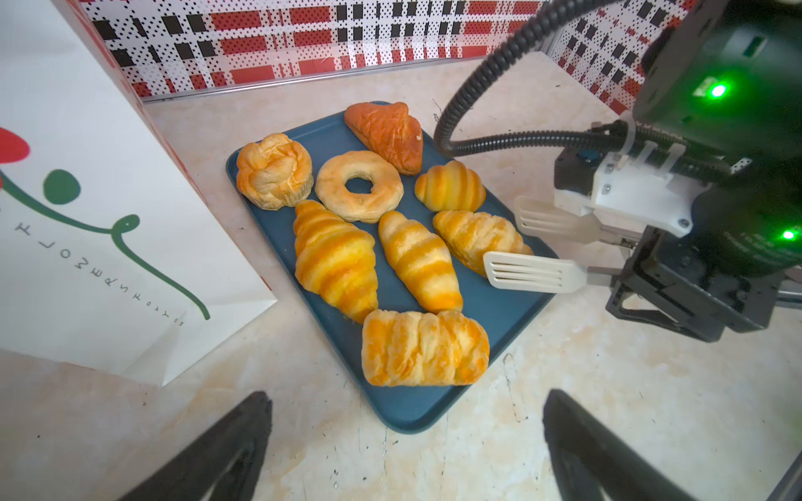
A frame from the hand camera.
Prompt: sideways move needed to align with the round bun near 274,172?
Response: left 14.0 centimeters

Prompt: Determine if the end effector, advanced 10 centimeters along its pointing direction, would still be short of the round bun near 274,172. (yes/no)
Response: yes

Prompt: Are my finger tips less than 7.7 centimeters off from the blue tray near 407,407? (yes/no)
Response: no

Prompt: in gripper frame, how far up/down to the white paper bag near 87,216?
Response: up 3.8 centimeters

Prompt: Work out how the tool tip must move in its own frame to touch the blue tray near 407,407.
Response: right 0.2 centimeters / down 14.7 centimeters / forward 10.6 centimeters

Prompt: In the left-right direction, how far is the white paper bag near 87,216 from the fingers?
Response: left 15.5 centimeters

